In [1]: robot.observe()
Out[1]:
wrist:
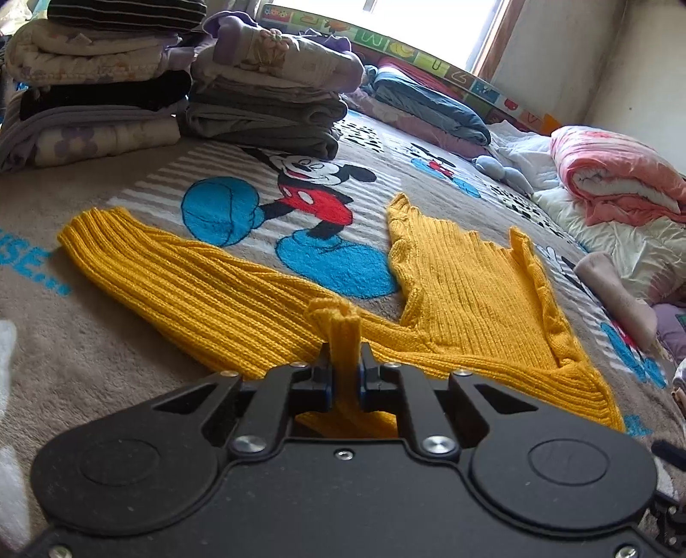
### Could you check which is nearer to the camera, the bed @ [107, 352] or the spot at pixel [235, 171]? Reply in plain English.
The bed @ [107, 352], it seems.

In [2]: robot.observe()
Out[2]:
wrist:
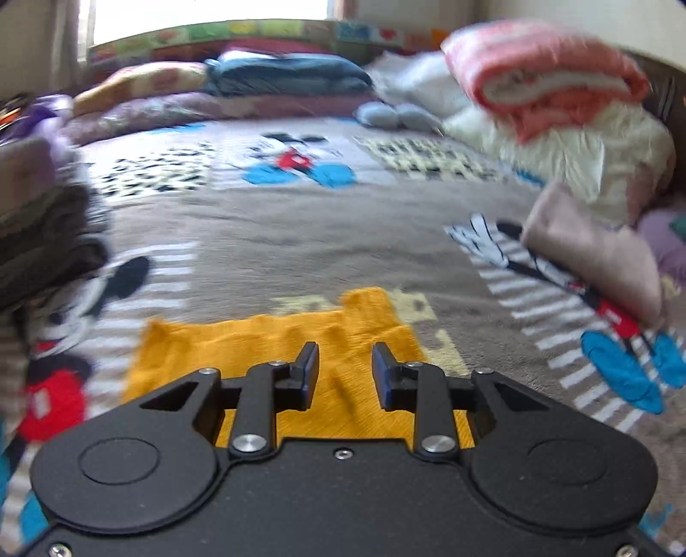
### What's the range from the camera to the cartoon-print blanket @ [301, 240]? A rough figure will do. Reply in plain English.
I'd say 35 cm.

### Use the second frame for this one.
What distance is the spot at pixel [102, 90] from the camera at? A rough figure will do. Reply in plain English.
About 78 cm.

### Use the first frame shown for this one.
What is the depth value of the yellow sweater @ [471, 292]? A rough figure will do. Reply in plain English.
Estimated at 29 cm.

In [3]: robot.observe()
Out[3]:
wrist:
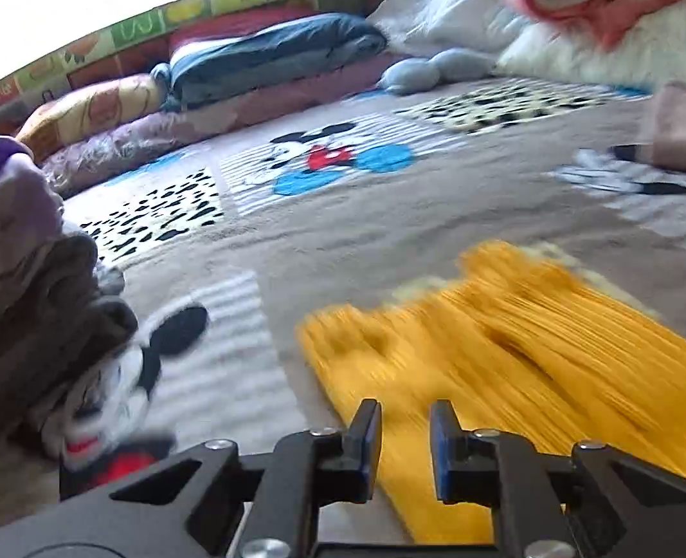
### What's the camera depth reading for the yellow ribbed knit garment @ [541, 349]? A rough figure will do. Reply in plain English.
The camera is 22 cm from the yellow ribbed knit garment @ [541, 349].

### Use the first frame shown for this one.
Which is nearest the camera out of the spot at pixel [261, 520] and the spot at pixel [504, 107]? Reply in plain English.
The spot at pixel [261, 520] is in front.

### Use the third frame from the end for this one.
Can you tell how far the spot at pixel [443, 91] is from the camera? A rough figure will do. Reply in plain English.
It's about 138 cm away.

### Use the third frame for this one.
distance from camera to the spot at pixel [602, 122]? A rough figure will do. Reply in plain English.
Somewhere near 56 cm.

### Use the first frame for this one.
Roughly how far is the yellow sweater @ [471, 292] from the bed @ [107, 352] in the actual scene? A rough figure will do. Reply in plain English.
Estimated: 29 cm.

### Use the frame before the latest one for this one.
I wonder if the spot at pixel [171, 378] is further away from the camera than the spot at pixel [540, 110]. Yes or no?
no

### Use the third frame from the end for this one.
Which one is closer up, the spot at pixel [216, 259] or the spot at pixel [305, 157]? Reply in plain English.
I'd say the spot at pixel [216, 259].

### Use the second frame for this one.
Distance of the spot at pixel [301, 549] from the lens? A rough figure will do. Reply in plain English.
Roughly 4 cm from the viewpoint.

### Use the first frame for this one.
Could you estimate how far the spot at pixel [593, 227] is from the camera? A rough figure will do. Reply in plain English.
It's 79 cm away.

